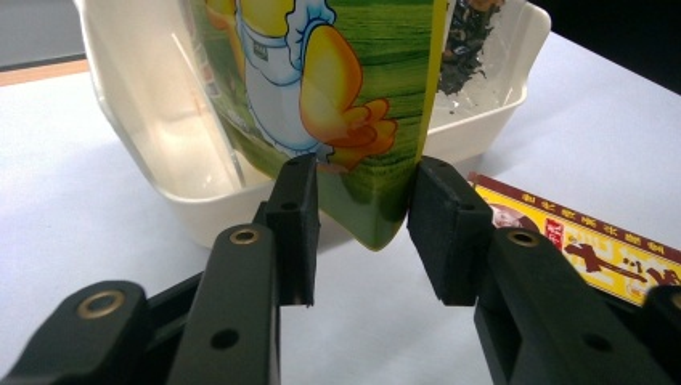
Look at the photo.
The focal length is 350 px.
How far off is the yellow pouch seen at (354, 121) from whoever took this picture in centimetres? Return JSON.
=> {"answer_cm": 9.2}
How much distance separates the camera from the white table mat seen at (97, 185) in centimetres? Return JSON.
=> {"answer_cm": 20.8}
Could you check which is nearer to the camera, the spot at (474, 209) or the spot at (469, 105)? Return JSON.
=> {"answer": "spot at (474, 209)"}
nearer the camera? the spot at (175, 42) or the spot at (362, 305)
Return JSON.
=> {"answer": "spot at (362, 305)"}
